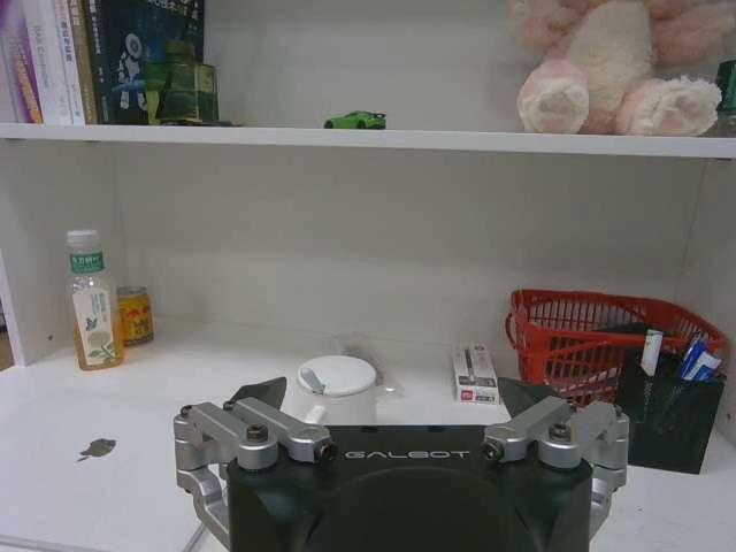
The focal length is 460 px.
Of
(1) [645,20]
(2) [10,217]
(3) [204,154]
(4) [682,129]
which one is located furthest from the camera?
(3) [204,154]

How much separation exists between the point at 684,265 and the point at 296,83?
2.165 feet

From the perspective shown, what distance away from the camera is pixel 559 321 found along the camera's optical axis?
0.724 metres

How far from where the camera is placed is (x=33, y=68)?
0.601 m

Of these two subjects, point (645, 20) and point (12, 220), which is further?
point (12, 220)

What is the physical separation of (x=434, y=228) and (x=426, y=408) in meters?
0.294

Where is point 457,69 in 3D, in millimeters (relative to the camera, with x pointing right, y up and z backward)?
(130, 317, -668)

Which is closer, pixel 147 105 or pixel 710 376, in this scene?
pixel 710 376

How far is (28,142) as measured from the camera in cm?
64.7

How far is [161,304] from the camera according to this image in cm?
88.0

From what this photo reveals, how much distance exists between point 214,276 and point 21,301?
29.1 centimetres

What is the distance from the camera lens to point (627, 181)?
0.665 metres

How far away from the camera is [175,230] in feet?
2.722

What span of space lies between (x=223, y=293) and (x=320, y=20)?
0.494 m

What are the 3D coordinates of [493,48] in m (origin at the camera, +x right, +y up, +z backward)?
(0.180, 0.340, -0.652)

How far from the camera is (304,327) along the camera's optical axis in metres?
0.833

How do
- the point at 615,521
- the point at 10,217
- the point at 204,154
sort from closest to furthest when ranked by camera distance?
the point at 615,521, the point at 10,217, the point at 204,154

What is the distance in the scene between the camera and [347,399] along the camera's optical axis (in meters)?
0.450

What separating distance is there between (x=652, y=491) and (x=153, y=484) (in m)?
0.497

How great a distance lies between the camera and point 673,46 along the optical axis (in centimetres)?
52.0

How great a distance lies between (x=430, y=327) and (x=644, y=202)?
380 millimetres

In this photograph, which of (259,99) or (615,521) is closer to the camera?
(615,521)

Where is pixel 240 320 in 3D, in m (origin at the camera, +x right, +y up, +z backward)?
(-0.244, -0.071, -0.855)
